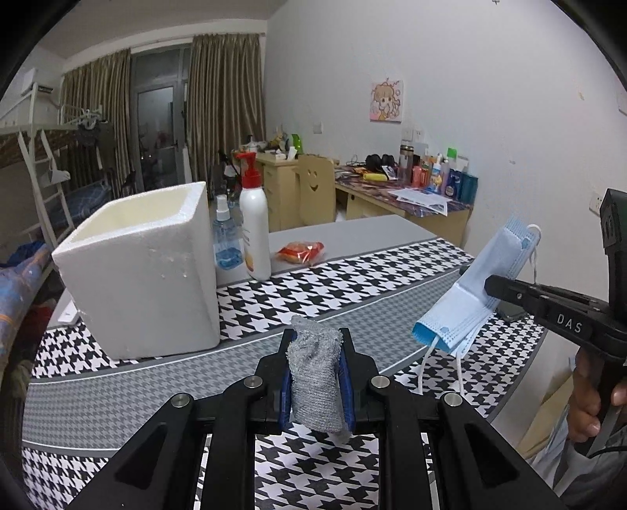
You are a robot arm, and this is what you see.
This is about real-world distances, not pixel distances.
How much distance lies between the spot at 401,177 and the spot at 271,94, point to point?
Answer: roughly 2766 mm
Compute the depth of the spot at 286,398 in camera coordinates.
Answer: roughly 74 mm
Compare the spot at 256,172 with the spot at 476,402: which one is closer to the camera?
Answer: the spot at 476,402
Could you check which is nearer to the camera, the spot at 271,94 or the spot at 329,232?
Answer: the spot at 329,232
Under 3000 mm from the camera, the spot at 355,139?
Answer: yes
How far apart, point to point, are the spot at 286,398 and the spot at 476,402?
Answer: roughly 251 mm
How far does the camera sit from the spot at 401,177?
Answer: roughly 1179 mm
